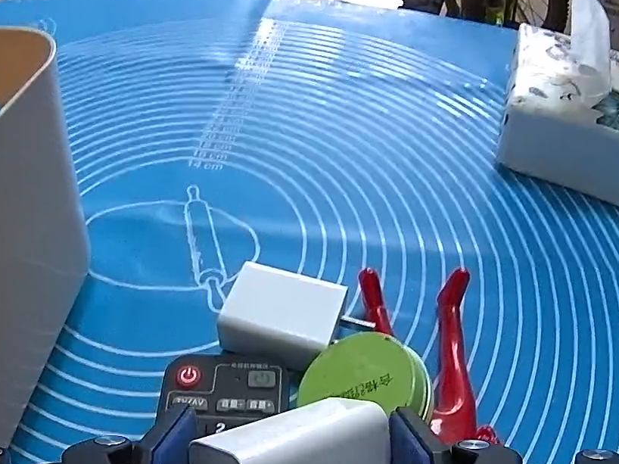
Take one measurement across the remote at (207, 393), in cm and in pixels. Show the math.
Real size: about 4.8 cm
Edges: (160, 392), (287, 396)
Apparent size = sqrt((287 - 160)^2 + (396 - 392)^2) = 127 px
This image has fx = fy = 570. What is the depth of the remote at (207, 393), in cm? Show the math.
Depth = focal length * real size / apparent size = 570 * 4.8 / 127 = 21.5 cm
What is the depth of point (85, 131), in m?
0.345
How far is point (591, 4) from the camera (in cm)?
28.6
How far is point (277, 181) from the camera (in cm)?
31.2
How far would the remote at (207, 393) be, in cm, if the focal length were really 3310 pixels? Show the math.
Depth = focal length * real size / apparent size = 3310 * 4.8 / 127 = 125.1 cm
